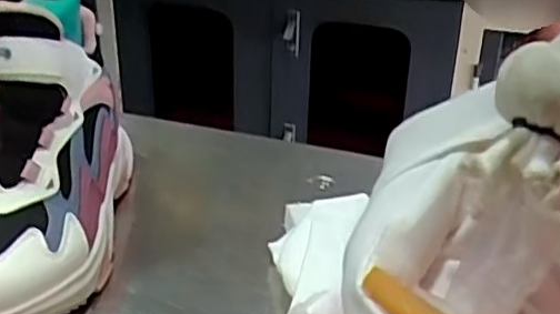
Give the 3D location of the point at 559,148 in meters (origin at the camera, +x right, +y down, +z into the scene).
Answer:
(0.060, -0.002, 0.150)

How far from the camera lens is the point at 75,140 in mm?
442

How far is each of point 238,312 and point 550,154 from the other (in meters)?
0.29

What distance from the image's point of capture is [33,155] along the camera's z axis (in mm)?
411

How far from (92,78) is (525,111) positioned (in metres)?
0.38

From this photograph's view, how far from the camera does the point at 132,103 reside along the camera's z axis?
1.91 meters

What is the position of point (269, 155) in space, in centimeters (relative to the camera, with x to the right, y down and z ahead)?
(-1.0, -0.1, 64.0)

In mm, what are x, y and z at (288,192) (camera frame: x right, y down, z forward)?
(8, 34, 672)

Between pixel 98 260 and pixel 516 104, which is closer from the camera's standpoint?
pixel 516 104

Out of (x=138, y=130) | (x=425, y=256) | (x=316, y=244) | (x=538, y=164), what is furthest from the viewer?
(x=138, y=130)

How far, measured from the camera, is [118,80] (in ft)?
6.19

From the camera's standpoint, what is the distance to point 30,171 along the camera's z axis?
1.327ft

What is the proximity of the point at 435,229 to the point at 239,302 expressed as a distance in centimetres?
25.9

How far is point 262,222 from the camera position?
712 millimetres

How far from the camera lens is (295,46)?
64.29 inches

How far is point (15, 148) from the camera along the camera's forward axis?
40.5 centimetres

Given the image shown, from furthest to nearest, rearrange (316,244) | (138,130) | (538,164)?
1. (138,130)
2. (316,244)
3. (538,164)

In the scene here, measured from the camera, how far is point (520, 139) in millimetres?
155

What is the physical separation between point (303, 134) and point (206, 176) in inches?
48.38

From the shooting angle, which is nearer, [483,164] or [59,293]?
[483,164]

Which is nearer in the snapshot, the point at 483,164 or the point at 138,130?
the point at 483,164

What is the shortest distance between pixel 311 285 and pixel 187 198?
37.6 centimetres

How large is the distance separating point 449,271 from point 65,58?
330 millimetres
